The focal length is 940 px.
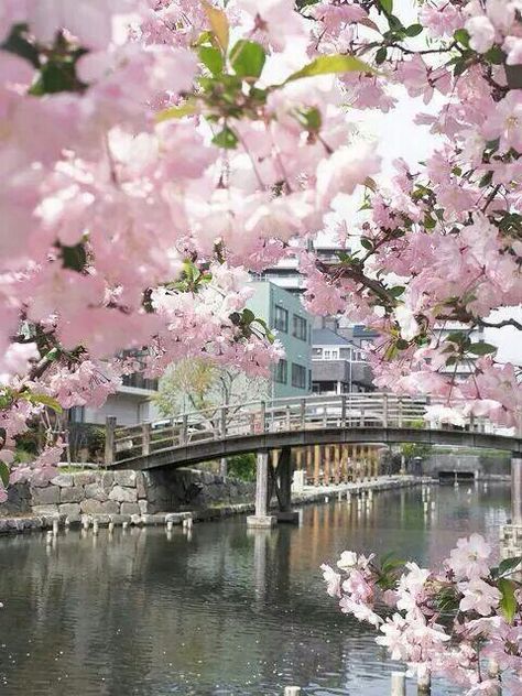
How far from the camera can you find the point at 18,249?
0.92 m

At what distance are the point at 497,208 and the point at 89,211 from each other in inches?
67.6

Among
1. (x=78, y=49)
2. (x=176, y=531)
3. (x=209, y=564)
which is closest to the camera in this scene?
(x=78, y=49)

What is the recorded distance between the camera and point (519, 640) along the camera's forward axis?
2916mm

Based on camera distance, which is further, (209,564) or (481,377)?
(209,564)

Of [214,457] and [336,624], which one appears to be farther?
[214,457]

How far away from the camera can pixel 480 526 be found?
977 inches

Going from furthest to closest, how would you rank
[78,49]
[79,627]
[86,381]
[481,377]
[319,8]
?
[79,627] → [86,381] → [319,8] → [481,377] → [78,49]

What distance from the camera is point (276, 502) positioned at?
26.7 m

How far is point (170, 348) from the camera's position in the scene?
4621mm

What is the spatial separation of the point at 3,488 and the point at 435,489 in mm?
46705

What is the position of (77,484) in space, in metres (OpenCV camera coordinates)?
(-4.11, 3.05, 21.12)

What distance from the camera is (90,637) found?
957cm

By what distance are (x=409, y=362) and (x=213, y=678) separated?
5689mm

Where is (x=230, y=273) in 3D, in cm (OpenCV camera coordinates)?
(-13, -32, 400)

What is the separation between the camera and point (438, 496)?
138 feet

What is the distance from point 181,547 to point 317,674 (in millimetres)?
9375

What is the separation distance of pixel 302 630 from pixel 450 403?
861 cm

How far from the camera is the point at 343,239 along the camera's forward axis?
3615mm

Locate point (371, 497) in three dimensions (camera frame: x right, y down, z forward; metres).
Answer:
(4.44, 5.98, 37.75)

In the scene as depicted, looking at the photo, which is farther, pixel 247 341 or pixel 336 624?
pixel 336 624

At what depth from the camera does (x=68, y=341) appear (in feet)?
3.68

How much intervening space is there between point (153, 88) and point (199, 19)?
10.5 feet
